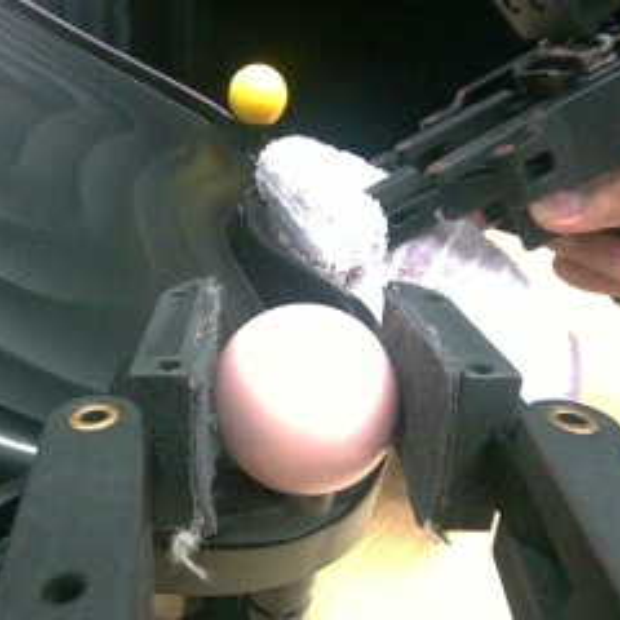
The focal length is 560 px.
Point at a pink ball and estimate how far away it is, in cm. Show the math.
Location: (303, 375)
Edge pixels: (306, 306), (306, 494)
Apparent span = 494 − 306 = 188 px
Physical span ≈ 3.2 cm
Depth = focal length × physical span / apparent span = 560 × 3.2 / 188 = 9.5 cm
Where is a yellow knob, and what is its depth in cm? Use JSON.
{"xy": [257, 86], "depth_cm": 28.0}
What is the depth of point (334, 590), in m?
0.200
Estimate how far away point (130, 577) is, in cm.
4.9
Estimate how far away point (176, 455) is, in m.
0.076
